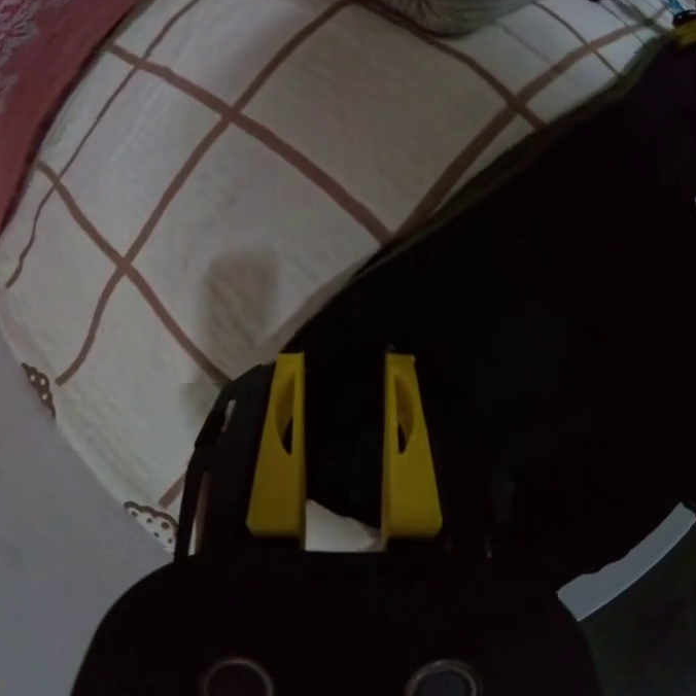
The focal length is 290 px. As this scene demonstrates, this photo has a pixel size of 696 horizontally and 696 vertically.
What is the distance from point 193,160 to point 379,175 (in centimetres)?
19.3

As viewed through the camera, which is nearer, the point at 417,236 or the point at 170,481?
the point at 417,236

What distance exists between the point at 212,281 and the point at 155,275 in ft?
0.25

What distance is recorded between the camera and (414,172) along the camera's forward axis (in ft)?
0.73

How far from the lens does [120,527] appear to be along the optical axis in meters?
0.25

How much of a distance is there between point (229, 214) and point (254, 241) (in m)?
0.04

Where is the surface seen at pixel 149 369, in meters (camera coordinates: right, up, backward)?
(-0.228, -0.022, -0.284)

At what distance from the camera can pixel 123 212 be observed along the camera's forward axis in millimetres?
253

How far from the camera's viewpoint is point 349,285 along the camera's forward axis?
0.23 metres

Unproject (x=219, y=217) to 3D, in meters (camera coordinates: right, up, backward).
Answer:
(-0.123, 0.128, -0.249)

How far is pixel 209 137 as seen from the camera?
0.760 feet

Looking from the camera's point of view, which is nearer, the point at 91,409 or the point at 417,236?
the point at 417,236

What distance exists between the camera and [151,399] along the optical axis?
289 millimetres

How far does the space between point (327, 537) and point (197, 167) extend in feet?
1.45

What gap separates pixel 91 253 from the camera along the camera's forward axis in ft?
0.87

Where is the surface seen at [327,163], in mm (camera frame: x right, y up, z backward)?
(-16, 165, -229)

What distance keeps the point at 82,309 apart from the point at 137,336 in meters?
0.11

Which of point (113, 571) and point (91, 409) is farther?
point (91, 409)

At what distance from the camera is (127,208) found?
25.2 centimetres

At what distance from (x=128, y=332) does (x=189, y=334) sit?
0.09 metres

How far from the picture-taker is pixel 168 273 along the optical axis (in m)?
0.27
